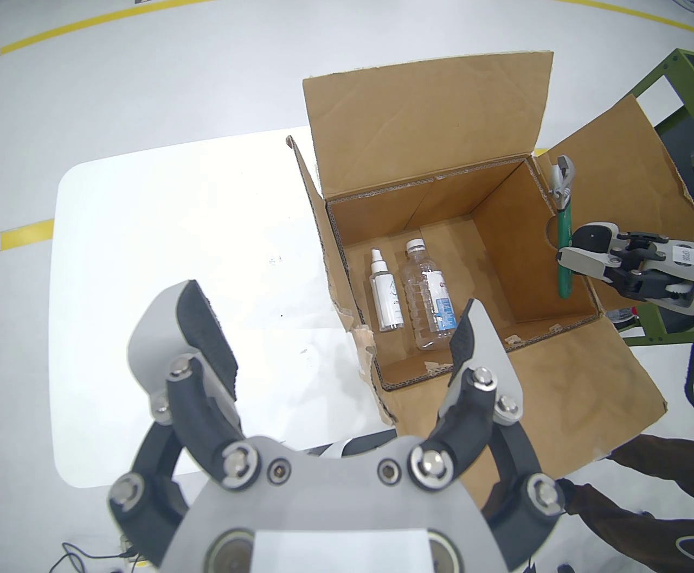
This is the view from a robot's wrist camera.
### Need the closer of the open cardboard box located at (428, 103) and the white spray bottle located at (385, 298) to the camera. Answer in a sentence.
The open cardboard box is closer.

### Along the camera's viewing axis, how much farther is the spot at pixel (545, 261) than the adjustable wrench located at (562, 217)? Answer in a sentence.
That's about 56 mm.

### Please estimate how far the adjustable wrench located at (562, 217) lies from the open cardboard box located at (428, 103). Answer in a sentence.
They're about 218 mm apart.

### Looking at this photo, what's the depth of the spot at pixel (246, 231)? Tell me briefly.
Estimated at 473 mm.

### Judging from the image, how far is the white spray bottle located at (385, 298) from the spot at pixel (545, 261)? Tell me briefly.
Close to 238 mm.

### How far do you reckon the spot at pixel (137, 78) is from the spot at pixel (287, 324)? Tell me briefly.
~1739 mm

